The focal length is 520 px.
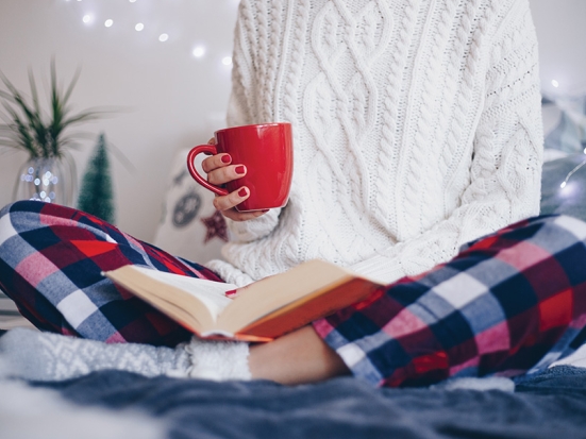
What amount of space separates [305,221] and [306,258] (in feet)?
0.22

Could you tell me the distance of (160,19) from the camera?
1.95 metres

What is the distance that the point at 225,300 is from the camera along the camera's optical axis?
0.60 m

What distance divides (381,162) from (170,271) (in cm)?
41

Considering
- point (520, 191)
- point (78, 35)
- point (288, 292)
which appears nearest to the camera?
point (288, 292)

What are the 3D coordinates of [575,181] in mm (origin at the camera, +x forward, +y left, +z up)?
(1029, -554, 75)

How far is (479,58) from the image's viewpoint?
0.90m

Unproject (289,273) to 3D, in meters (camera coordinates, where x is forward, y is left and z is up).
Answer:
(0.52, 0.00, -0.05)

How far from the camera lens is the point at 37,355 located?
0.55 metres

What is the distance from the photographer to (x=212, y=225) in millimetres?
1430

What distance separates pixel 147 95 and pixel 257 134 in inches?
56.5

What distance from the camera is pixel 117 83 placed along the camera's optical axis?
6.74ft

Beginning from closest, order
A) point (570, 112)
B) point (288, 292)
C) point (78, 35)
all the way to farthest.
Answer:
1. point (288, 292)
2. point (570, 112)
3. point (78, 35)

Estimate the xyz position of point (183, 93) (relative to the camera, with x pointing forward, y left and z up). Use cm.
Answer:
(193, 40, 47)

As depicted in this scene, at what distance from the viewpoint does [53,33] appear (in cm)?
214

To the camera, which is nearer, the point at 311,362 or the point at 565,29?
the point at 311,362

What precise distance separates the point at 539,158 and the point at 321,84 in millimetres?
393

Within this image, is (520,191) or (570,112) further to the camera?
(570,112)

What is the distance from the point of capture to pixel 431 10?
0.93m

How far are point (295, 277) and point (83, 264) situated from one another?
318mm

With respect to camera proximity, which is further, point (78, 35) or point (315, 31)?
point (78, 35)

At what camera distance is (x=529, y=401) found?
51cm

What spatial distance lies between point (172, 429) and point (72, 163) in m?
1.96
